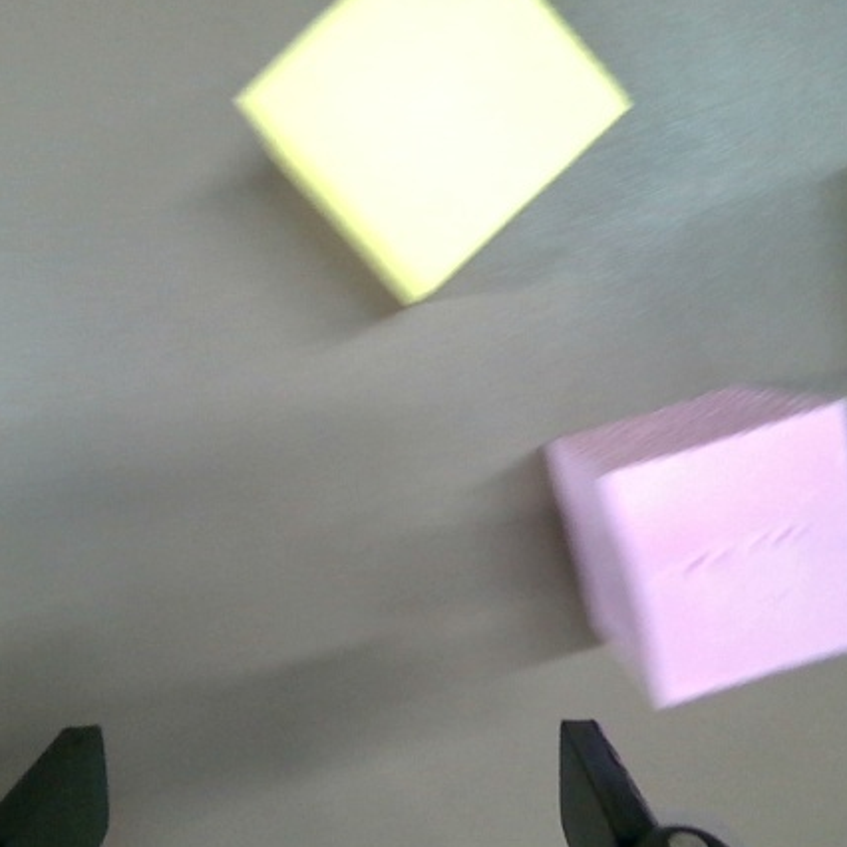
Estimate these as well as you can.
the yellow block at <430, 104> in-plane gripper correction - 2.1 cm right and 13.6 cm up.
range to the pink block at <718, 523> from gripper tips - 10.5 cm.
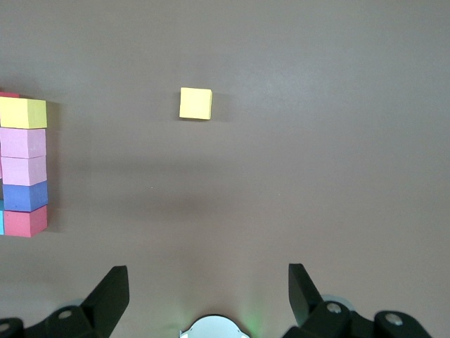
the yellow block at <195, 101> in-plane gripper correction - 4.9 cm left and 15.3 cm up.
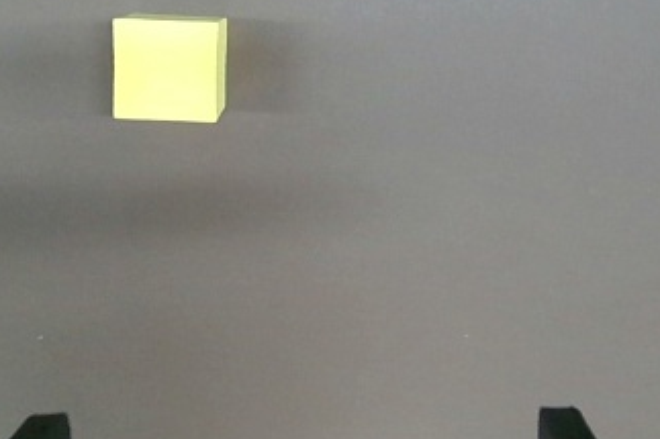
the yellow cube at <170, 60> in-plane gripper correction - 9.7 cm left and 6.9 cm up.
